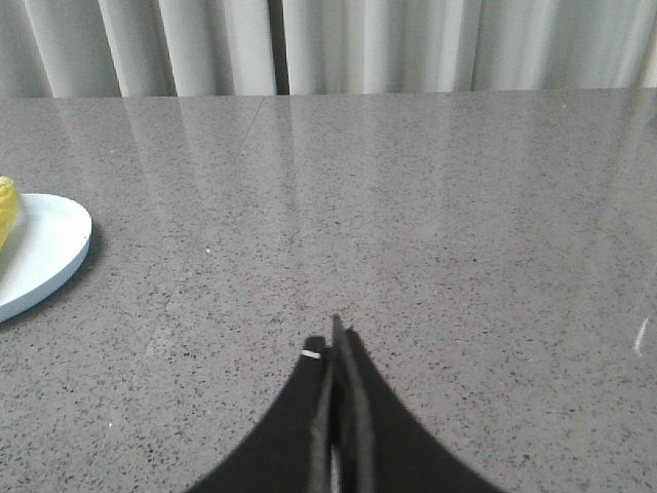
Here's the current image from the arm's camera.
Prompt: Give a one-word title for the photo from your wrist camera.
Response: Countertop

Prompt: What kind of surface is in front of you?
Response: A speckled grey, stone-like surface

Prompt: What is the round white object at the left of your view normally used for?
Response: Holding or serving food

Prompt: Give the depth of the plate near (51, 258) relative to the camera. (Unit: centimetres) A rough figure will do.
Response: Approx. 42 centimeters

